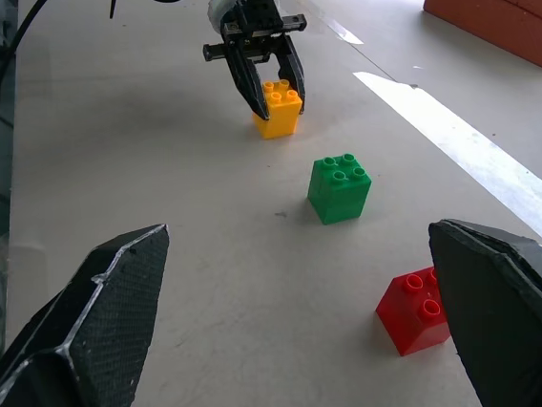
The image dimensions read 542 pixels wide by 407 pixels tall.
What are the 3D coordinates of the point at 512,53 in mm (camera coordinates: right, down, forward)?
(319, -197, 485)

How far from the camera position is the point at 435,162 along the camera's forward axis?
325 mm

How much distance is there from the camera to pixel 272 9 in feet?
1.030

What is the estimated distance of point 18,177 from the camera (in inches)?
11.33

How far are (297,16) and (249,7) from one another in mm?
48

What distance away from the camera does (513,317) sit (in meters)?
0.066

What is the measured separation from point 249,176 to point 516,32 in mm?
426

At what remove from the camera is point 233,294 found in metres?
0.230

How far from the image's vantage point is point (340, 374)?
0.200 metres

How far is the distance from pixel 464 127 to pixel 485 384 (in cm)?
34.2

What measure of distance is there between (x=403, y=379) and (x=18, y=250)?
0.246 metres

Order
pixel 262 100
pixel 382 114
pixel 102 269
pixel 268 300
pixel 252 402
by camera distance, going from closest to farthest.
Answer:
1. pixel 102 269
2. pixel 252 402
3. pixel 268 300
4. pixel 262 100
5. pixel 382 114

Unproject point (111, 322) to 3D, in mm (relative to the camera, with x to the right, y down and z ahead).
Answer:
(-29, 22, 68)

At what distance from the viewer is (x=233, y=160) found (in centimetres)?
31.3

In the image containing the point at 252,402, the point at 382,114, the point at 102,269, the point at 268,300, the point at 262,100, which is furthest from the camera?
the point at 382,114

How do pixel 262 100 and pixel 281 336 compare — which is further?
pixel 262 100

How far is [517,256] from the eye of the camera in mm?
71

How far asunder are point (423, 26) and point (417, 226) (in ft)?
1.278

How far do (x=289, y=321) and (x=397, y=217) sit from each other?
0.386 feet

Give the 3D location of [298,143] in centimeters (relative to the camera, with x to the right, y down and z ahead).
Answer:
(2.4, -5.3, 33.2)

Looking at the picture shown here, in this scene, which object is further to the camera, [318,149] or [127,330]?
[318,149]

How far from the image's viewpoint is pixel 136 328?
0.080 m
